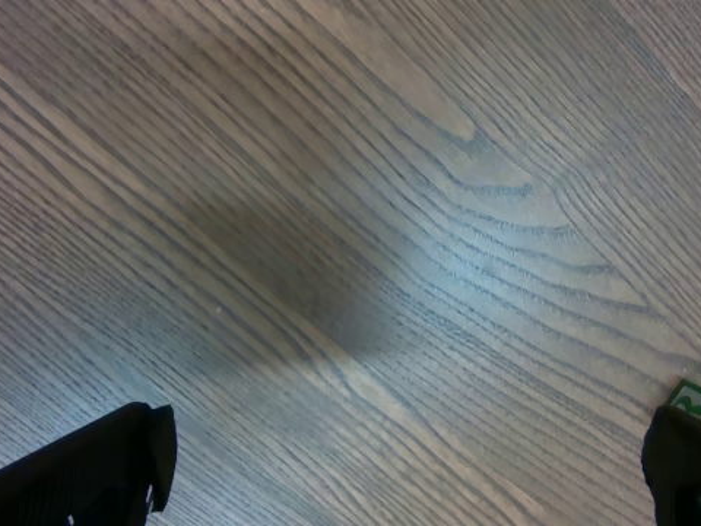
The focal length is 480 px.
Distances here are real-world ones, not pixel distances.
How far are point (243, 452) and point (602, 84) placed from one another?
25.6 centimetres

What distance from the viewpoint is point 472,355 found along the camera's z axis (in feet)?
0.79

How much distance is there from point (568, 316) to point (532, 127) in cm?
9.9

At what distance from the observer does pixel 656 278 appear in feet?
0.79

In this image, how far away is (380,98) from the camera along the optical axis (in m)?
0.22

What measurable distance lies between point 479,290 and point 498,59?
0.11m

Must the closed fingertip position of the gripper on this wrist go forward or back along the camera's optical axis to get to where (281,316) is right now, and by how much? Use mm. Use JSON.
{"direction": "forward", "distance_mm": 136}

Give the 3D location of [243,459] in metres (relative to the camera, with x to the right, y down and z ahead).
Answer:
(-0.052, 0.097, 0.238)

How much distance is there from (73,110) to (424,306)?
17.9cm

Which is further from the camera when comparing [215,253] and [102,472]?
[215,253]

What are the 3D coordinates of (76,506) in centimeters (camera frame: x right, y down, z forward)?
(-4.4, 4.0, 8.1)

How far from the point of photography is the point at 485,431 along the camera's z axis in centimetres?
24.5

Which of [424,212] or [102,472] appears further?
[424,212]

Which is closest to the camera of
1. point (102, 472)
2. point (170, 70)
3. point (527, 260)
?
point (102, 472)

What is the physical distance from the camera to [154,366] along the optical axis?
22.9 centimetres

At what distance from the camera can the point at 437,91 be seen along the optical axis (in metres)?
0.22

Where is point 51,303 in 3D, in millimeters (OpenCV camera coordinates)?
(-133, 18, 223)

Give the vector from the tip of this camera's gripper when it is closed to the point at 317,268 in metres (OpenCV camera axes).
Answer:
(-0.023, -0.032, 0.134)

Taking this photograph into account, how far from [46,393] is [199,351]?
0.231 feet

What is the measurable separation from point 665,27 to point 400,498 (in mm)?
279

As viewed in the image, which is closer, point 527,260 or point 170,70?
point 170,70

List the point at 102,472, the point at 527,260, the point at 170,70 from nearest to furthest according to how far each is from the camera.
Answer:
the point at 102,472, the point at 170,70, the point at 527,260

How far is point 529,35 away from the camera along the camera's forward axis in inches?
8.74

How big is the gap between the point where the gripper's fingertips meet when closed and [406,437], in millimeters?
160

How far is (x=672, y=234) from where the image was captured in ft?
0.78

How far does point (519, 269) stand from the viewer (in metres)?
0.23

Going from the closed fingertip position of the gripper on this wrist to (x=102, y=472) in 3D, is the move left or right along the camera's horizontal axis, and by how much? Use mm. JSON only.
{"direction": "left", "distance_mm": 50}
